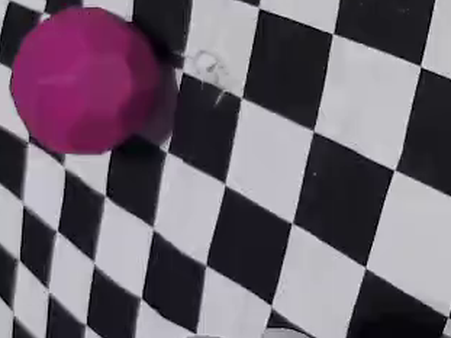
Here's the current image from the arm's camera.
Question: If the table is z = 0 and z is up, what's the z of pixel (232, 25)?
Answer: 0.000 meters

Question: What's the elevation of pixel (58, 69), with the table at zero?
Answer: 0.029 meters

